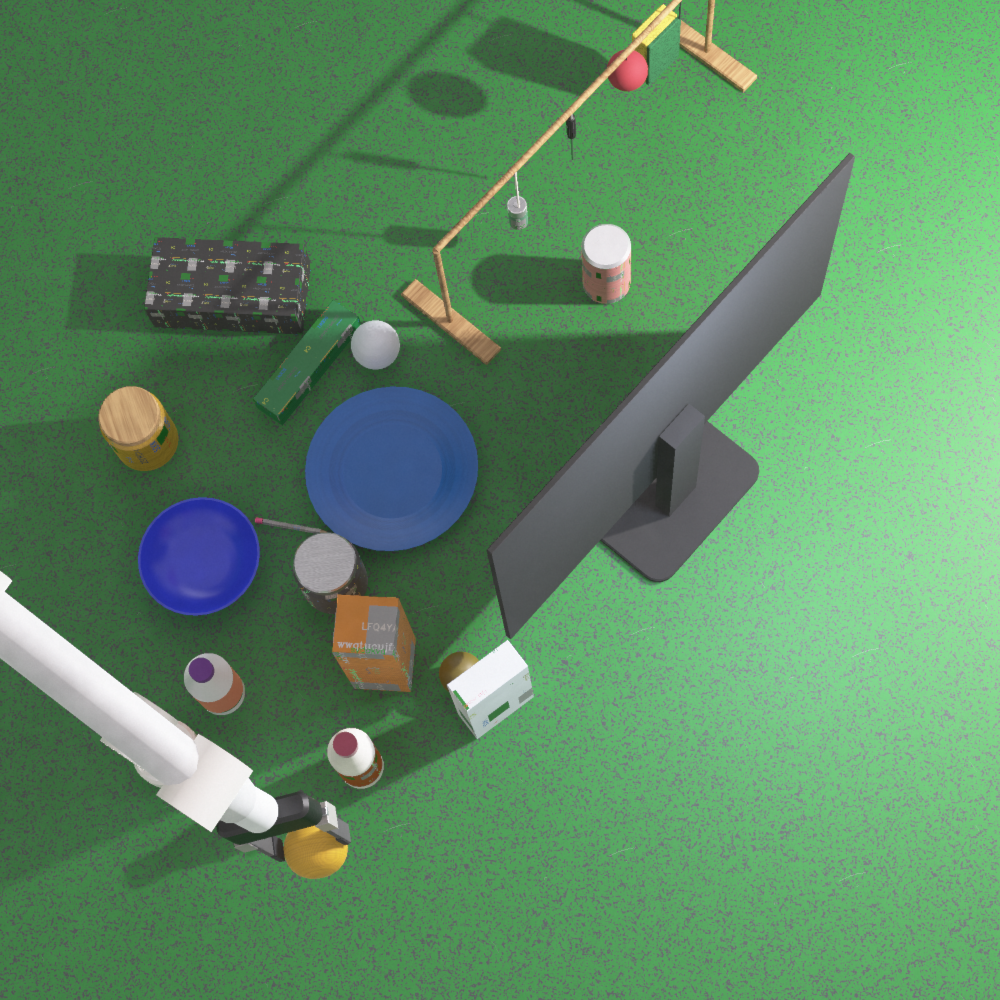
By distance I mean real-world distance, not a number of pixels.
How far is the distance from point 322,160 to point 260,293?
25.3cm

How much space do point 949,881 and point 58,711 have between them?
1.163 m

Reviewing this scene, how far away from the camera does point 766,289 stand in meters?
2.208

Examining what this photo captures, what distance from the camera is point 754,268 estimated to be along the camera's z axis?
6.866 feet

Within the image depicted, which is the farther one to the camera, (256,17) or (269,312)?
(256,17)

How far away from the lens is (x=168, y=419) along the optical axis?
8.329ft

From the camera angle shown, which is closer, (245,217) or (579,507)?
(579,507)

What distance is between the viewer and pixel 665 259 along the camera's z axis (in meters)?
2.639

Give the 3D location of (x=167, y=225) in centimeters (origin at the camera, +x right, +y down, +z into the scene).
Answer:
(-47.4, -39.1, 270.1)

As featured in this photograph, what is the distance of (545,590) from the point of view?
2334mm

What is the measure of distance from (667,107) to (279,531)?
0.824 meters

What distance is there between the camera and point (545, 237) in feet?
8.728

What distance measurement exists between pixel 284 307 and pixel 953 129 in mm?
973

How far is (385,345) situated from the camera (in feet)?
8.397

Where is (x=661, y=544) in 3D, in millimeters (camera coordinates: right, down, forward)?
(213, 59, 2502)

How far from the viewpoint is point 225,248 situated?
261.2 cm

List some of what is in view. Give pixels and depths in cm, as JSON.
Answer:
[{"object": "monitor", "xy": [670, 431], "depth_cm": 226.4}, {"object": "sponge", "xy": [659, 44], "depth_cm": 255.4}]
